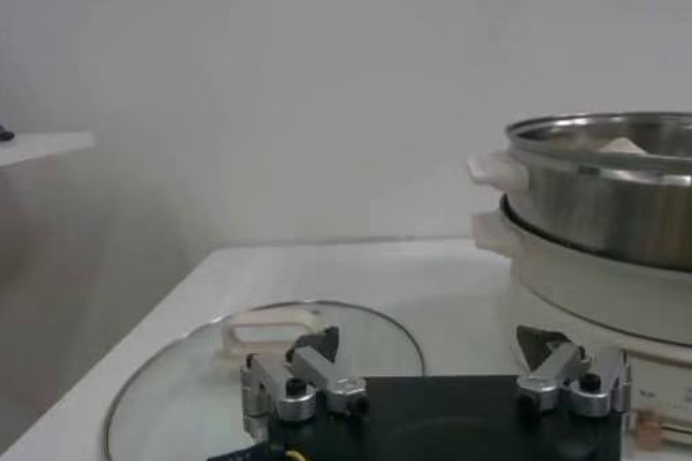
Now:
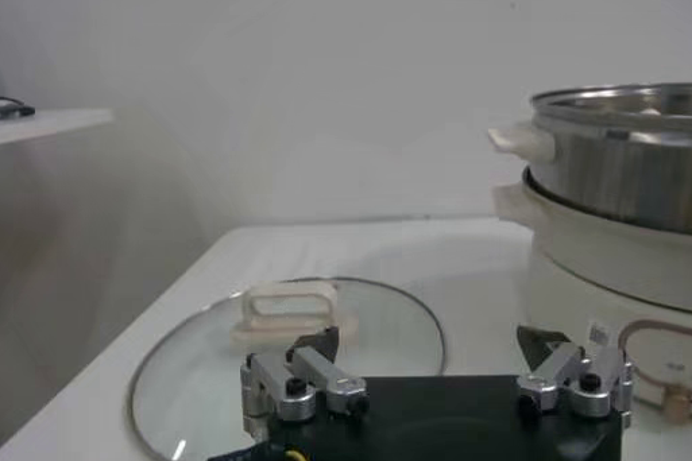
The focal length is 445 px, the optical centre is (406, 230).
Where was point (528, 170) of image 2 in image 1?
[505, 198]
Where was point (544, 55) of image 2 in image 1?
[522, 81]
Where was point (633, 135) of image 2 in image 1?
[603, 171]
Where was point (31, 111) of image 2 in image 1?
[10, 136]
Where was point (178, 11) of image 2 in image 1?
[162, 35]
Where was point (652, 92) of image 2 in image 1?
[624, 120]
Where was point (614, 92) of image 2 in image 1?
[588, 120]
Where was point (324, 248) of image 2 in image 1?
[306, 271]
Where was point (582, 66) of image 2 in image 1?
[559, 92]
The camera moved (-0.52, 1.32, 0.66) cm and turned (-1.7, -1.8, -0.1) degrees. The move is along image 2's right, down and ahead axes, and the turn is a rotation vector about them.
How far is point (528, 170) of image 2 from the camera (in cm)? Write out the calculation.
Match in image 1: (505, 198)
Lens distortion: small
Corrected for the turn = (505, 198) rotated by (1.7, 1.8, 0.1) degrees = (520, 185)
Parallax in y = 185 − 170 = 15 px
Pixels from centre = 185 − 230 = -45 px
Depth = (focal length × move down − pixels from centre × move ahead) ÷ parallax = (445 × 1.32 − (-45) × 0.66) ÷ 15 = (587.4 − (-29.7)) ÷ 15 = 617.1 ÷ 15 = 41.1 cm
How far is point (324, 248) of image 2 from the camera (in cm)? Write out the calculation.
Match in image 1: (306, 271)
Lens distortion: small
Corrected for the turn = (306, 271) rotated by (1.7, 1.8, 0.1) degrees = (321, 257)
Parallax in y = 257 − 248 = 9 px, too small to triangulate
Depth by eye ≈ 65.4 cm
